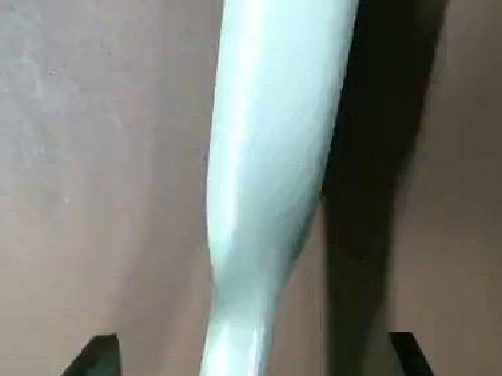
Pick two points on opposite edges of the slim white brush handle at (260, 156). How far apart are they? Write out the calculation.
Actual span ≈ 3.4 cm
Endpoints: (210, 149), (325, 167)
Span in pixels = √((325 − 210)² + (167 − 149)²) = 116 px
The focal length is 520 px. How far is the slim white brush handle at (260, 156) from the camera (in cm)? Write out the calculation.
Distance from the camera = focal length × actual span ÷ span in pixels = 520 × 3.4 ÷ 116 = 15.2 cm
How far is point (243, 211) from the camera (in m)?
0.150
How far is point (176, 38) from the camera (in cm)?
20.6
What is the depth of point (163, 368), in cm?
25.4
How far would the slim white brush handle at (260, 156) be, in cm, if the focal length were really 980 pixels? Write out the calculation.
Distance from the camera = focal length × actual span ÷ span in pixels = 980 × 3.4 ÷ 116 = 28.7 cm
